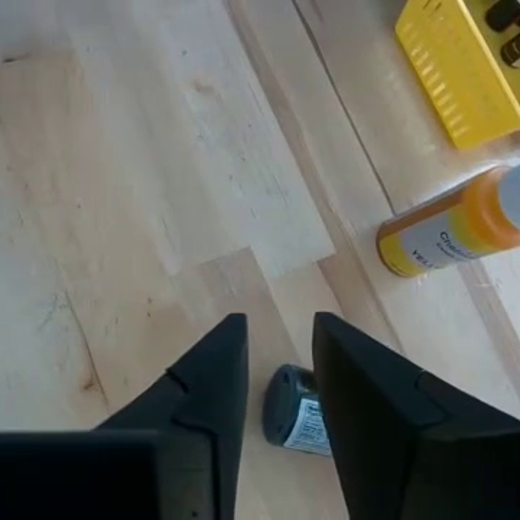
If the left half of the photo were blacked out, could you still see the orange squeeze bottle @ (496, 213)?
Yes
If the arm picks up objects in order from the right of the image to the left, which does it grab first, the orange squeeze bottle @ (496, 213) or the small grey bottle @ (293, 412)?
The orange squeeze bottle
